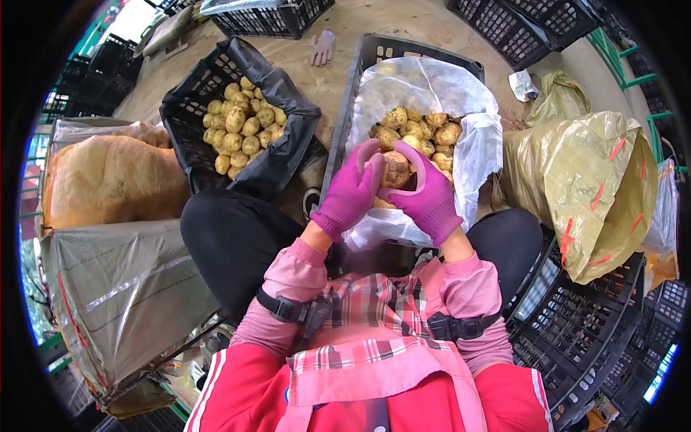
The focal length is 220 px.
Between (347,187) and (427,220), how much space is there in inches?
4.64

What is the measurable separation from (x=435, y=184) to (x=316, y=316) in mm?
257

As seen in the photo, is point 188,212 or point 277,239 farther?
point 277,239

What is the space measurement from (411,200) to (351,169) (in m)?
0.097

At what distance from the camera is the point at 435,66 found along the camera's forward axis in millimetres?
414

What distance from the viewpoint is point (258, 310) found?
0.975 ft

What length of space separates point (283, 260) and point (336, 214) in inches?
3.96

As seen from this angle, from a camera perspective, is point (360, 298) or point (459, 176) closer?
point (360, 298)

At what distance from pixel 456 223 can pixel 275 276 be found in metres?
0.269

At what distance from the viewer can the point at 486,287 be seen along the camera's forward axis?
0.909 feet

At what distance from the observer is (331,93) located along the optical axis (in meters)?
0.678

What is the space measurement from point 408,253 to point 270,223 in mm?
482

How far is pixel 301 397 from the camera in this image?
18.1cm

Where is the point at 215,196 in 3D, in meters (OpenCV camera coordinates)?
(-0.210, -0.055, 0.280)

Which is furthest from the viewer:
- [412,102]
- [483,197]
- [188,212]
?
[483,197]

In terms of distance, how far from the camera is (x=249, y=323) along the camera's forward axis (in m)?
0.284

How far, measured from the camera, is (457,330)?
11.99 inches

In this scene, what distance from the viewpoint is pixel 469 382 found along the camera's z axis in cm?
17.0

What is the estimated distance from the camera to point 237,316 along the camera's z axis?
0.332 meters

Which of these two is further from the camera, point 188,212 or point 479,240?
point 479,240

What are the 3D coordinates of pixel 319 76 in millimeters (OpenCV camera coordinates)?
(-133, -586, 669)

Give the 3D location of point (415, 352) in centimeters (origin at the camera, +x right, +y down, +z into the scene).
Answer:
(7.3, 14.6, 23.4)

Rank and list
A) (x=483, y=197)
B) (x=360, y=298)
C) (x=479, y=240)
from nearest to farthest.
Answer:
(x=479, y=240)
(x=360, y=298)
(x=483, y=197)
